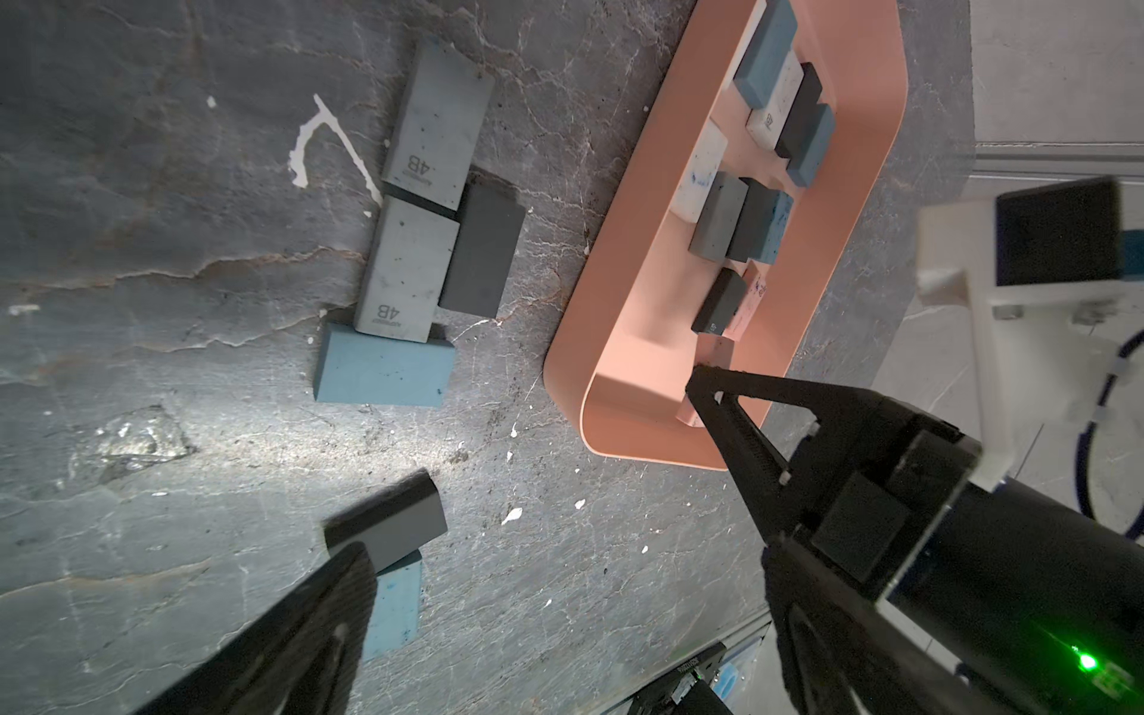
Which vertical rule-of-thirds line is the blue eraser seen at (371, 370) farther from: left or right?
right
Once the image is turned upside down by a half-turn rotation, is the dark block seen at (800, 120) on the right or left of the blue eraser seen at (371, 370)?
left
